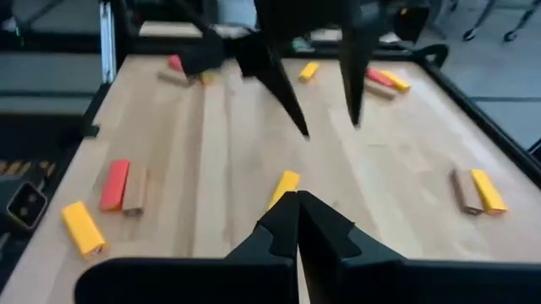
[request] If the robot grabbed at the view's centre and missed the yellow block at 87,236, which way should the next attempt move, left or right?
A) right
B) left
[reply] B) left
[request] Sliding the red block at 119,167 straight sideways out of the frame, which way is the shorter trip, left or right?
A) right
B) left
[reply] B) left
